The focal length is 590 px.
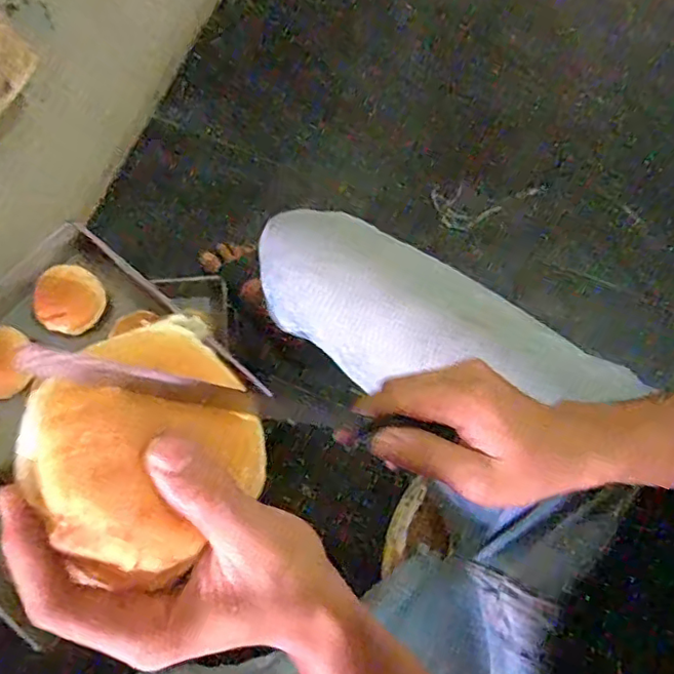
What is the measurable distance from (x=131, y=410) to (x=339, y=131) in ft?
2.458

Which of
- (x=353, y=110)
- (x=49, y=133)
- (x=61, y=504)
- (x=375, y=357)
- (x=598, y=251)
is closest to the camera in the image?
(x=61, y=504)

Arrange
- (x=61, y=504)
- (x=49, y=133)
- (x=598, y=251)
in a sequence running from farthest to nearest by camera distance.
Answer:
1. (x=49, y=133)
2. (x=598, y=251)
3. (x=61, y=504)

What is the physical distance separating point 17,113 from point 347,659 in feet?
2.945

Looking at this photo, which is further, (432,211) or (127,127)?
(127,127)

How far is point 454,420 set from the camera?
0.328 m

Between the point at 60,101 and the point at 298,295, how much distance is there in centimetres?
69.1

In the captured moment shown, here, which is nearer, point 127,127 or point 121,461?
point 121,461

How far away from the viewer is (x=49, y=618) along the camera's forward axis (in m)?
0.220

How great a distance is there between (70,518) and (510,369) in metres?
0.393

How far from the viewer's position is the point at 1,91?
791 mm

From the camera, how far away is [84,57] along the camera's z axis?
0.942 meters

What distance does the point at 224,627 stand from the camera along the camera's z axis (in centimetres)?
24.6

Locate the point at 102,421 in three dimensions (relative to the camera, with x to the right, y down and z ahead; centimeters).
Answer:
(-9.1, 3.3, 22.7)

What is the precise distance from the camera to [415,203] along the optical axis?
905 millimetres

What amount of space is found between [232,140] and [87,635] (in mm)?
839

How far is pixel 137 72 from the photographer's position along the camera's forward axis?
104.2 centimetres

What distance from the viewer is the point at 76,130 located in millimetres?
1017

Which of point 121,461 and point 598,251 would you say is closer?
point 121,461

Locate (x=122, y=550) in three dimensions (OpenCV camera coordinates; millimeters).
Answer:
(-84, 84, 230)

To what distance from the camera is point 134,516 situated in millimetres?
226

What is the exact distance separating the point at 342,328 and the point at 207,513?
32.2 cm

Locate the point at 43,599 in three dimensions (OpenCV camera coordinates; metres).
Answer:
(-0.110, 0.098, 0.220)
